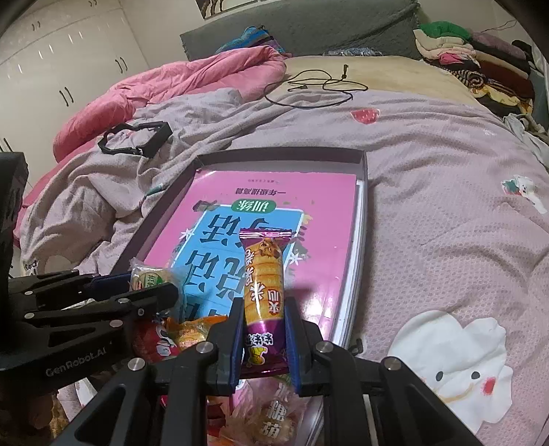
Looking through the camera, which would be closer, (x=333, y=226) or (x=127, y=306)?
(x=127, y=306)

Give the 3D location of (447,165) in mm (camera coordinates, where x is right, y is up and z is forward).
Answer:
(224, 81, 222)

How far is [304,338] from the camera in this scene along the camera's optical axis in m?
0.080

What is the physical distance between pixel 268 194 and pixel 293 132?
0.163 m

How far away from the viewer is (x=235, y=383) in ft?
0.198

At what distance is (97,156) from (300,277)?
428mm

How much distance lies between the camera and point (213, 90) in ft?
2.002

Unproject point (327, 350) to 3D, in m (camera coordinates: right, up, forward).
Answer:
(0.020, -0.046, 0.072)

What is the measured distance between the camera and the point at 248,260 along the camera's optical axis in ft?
0.400

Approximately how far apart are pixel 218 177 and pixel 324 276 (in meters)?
0.193

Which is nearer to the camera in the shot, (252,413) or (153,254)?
(252,413)

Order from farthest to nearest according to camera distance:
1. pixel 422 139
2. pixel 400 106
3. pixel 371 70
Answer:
pixel 371 70 → pixel 400 106 → pixel 422 139

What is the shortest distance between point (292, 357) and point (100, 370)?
0.277ft

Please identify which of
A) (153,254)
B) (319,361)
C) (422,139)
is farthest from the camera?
(422,139)

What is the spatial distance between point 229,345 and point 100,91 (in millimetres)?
2734

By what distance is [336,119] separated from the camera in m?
0.361

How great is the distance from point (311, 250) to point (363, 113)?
31.4cm

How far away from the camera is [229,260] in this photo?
197 millimetres

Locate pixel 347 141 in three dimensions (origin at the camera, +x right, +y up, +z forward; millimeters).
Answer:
(99, 112, 283)

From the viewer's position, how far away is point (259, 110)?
1.401 ft

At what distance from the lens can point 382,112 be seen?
0.354 metres

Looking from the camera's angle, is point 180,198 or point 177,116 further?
point 177,116

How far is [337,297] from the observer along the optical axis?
0.152 meters
